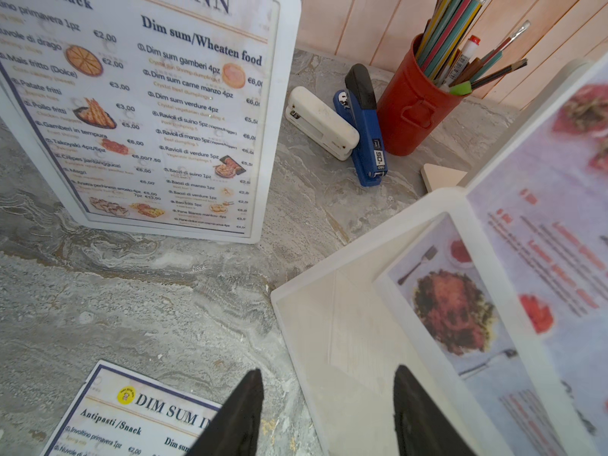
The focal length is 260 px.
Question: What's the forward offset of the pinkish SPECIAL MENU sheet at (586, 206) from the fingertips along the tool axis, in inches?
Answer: 0.8 inches

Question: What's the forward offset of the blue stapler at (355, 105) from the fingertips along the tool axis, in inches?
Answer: 12.7 inches

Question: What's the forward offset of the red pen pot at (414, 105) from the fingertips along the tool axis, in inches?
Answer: 11.3 inches

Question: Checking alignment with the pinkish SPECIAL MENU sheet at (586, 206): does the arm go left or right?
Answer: Right

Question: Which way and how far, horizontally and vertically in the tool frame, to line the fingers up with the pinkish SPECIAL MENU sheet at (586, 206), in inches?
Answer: Right by 3.5 inches / up by 2.2 inches

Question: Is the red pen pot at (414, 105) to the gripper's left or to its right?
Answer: Right

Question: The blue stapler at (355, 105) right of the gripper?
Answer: Yes

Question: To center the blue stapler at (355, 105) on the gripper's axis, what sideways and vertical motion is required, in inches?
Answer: Right by 1.5 inches / up by 3.0 inches

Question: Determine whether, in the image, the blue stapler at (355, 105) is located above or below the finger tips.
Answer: Above

